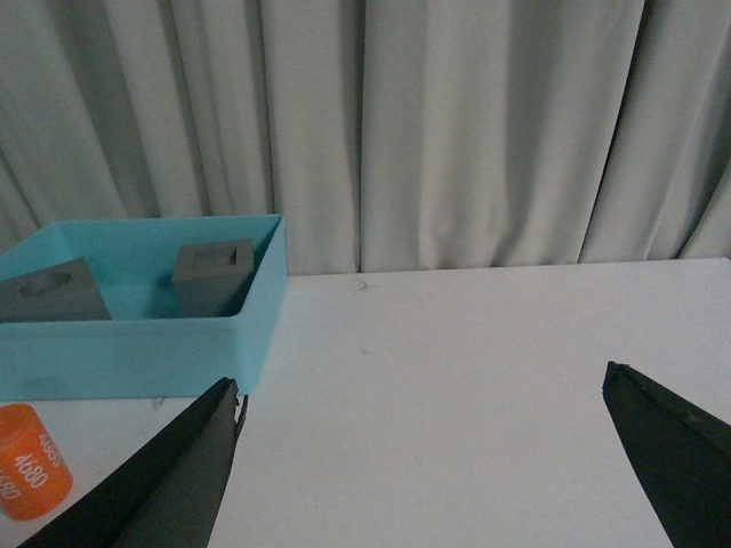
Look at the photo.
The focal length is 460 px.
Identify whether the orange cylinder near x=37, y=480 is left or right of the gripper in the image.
left

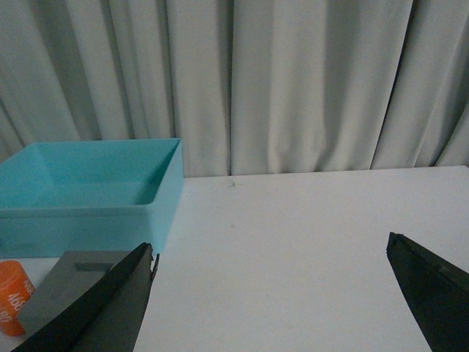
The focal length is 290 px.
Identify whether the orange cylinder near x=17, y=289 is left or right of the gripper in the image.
left

